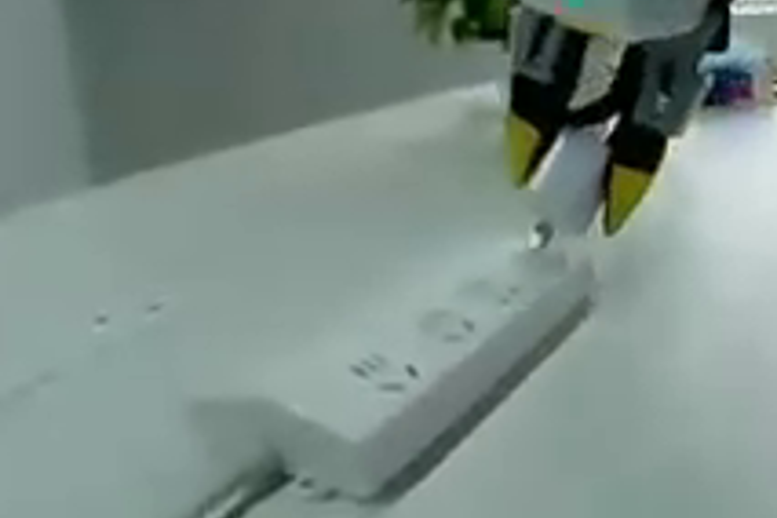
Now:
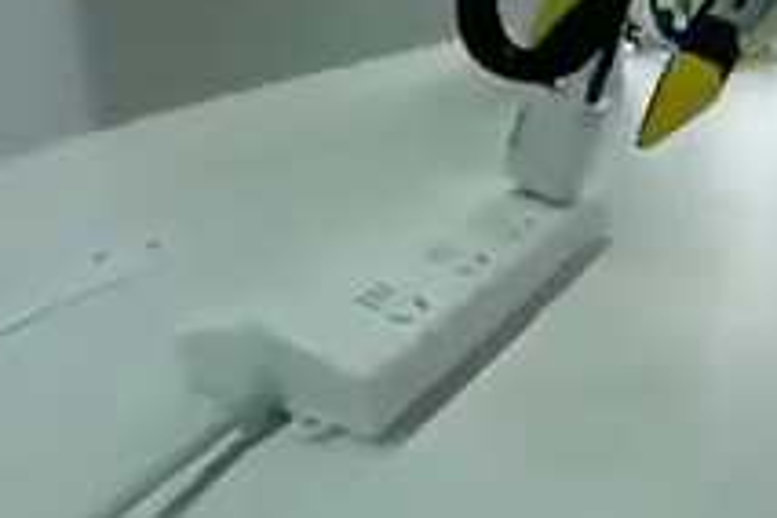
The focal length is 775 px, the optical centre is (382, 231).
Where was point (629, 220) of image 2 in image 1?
[618, 279]
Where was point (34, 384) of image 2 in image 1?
[45, 446]
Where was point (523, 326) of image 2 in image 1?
[509, 388]
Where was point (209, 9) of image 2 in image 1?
[201, 61]
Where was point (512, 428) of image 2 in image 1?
[498, 486]
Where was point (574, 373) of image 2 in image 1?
[557, 433]
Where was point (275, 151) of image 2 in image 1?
[269, 212]
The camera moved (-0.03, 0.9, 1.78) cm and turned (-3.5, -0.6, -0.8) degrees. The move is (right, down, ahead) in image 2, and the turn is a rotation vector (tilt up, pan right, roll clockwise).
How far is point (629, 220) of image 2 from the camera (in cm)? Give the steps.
In image 1: (618, 279)
Lens distortion: too large to triangulate
Estimated depth ≈ 40.8 cm
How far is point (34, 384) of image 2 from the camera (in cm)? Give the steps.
In image 1: (45, 446)
Lens distortion: too large to triangulate
Estimated depth ≈ 30.0 cm
